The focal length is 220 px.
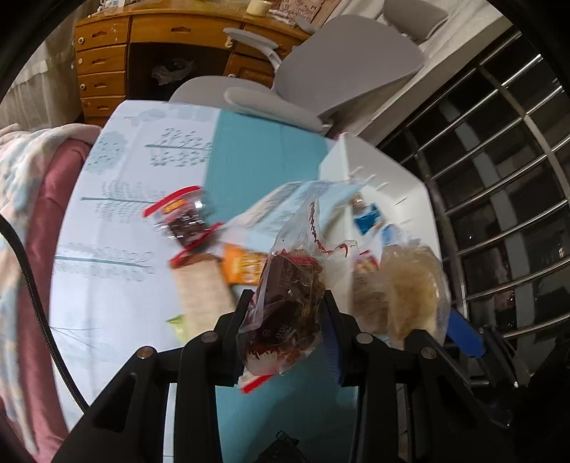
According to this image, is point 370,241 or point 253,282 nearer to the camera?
point 253,282

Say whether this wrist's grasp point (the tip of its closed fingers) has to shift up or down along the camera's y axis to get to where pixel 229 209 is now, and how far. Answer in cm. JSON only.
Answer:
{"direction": "up", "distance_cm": 7.9}

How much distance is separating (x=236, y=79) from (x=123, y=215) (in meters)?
0.785

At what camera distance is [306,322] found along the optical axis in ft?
0.326

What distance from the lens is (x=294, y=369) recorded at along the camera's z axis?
0.256m

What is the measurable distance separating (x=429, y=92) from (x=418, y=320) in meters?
0.591

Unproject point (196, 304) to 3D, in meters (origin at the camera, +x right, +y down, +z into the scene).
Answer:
(-0.091, 0.066, 0.212)

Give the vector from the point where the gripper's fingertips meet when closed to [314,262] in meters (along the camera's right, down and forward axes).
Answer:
(0.017, -0.024, -0.015)

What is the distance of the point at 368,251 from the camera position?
0.368m

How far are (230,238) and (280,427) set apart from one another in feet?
0.862

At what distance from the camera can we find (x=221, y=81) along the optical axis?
66.8 centimetres

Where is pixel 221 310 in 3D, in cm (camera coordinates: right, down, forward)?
(-6.6, 7.3, 22.0)

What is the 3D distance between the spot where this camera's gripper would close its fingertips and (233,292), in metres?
0.145

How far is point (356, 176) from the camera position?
42.6cm

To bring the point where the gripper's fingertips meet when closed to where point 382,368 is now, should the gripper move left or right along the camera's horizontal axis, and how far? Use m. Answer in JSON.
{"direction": "right", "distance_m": 0.033}

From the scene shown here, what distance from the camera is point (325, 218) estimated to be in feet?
0.709

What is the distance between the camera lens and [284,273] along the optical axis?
101mm

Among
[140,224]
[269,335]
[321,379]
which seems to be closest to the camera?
[269,335]

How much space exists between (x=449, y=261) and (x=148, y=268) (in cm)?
64.2

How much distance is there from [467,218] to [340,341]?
1.950 ft

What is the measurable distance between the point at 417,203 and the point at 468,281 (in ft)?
0.881

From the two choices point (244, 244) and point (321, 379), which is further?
point (321, 379)

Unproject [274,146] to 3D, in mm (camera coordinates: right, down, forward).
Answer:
(-16, -173, 372)

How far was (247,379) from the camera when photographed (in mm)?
209

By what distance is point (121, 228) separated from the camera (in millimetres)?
221

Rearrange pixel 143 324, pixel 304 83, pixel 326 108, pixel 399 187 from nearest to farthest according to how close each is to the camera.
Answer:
pixel 143 324 < pixel 399 187 < pixel 326 108 < pixel 304 83

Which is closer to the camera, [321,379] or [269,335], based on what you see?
[269,335]
